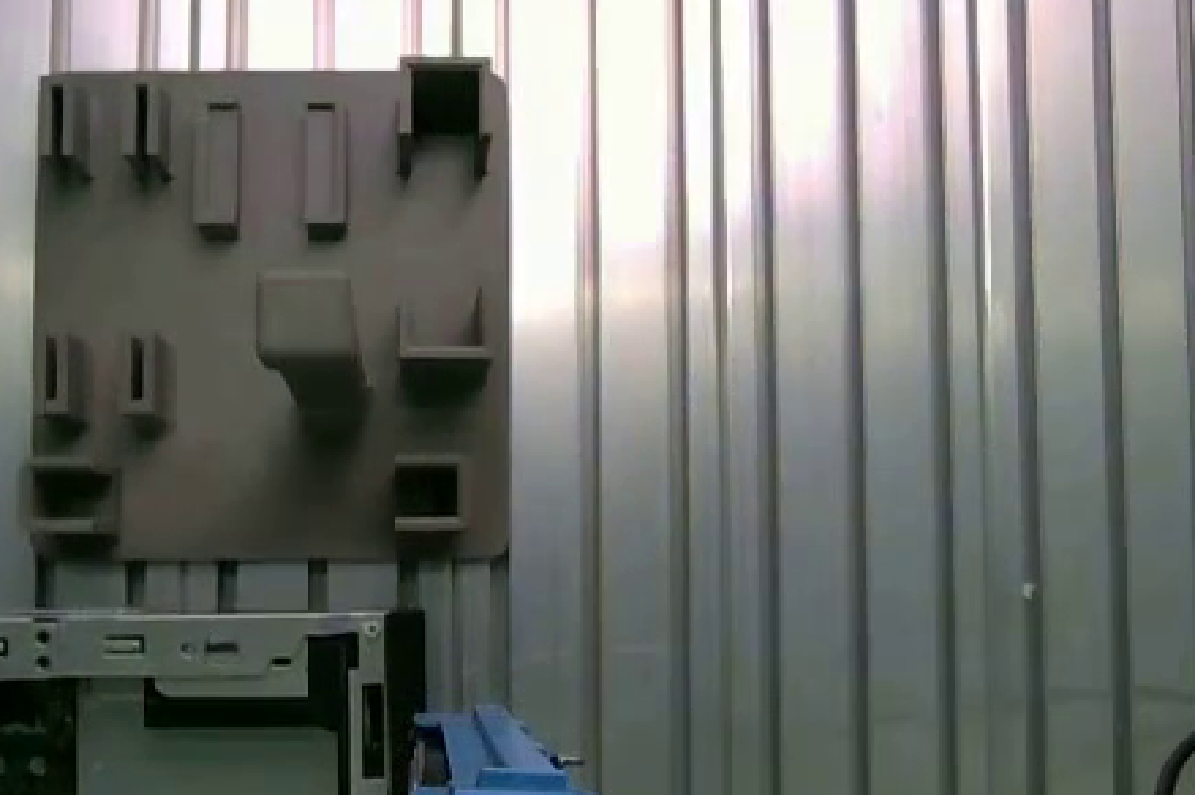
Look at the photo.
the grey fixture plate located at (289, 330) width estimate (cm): 20.6
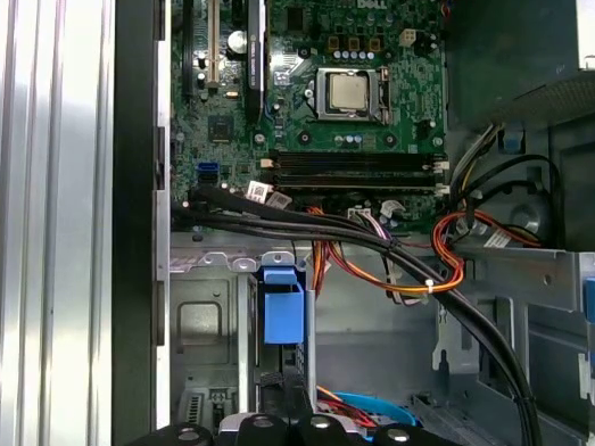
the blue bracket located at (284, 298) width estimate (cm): 2.1
